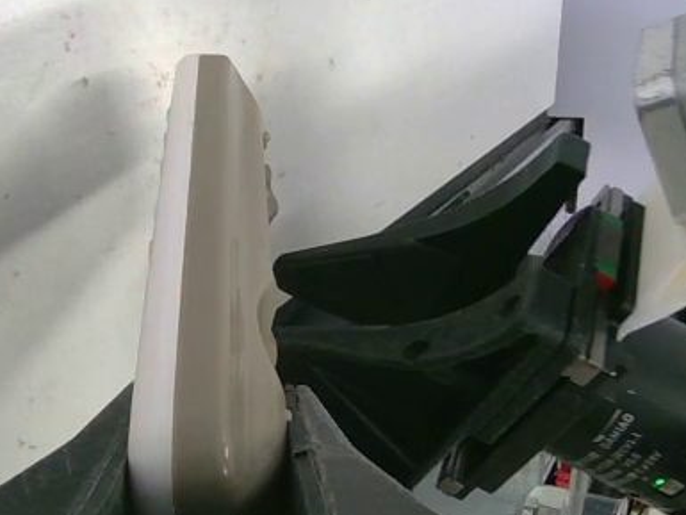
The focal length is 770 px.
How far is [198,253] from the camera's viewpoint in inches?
5.05

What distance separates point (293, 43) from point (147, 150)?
9.3 centimetres

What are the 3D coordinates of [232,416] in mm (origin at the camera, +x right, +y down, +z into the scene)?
(-15, 21, 103)

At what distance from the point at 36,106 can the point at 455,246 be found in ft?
0.47

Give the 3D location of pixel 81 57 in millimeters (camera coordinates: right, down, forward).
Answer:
(-74, -56, 214)

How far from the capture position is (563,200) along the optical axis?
254 millimetres

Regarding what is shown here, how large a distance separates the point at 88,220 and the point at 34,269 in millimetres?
24

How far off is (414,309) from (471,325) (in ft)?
0.24

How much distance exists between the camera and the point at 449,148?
0.48 meters

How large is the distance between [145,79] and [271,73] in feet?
0.24

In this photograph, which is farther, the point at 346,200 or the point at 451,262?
the point at 346,200

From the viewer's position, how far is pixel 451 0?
0.45 meters

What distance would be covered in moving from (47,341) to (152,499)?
0.447 ft

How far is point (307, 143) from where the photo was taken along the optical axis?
33.2cm

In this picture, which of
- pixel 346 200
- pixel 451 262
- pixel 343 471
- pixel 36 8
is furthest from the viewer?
pixel 346 200

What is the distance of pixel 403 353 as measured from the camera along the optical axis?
0.23 m

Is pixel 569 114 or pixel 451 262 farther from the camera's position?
pixel 569 114

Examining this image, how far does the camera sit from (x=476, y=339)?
0.690ft

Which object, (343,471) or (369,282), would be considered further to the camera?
(369,282)

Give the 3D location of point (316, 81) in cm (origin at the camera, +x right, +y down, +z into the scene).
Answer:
(-1.2, -7.4, 33.0)

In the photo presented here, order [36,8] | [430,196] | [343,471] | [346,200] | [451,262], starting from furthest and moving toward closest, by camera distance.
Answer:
[430,196]
[346,200]
[451,262]
[36,8]
[343,471]

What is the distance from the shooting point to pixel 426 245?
27.4 centimetres

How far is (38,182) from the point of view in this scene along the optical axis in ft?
0.67
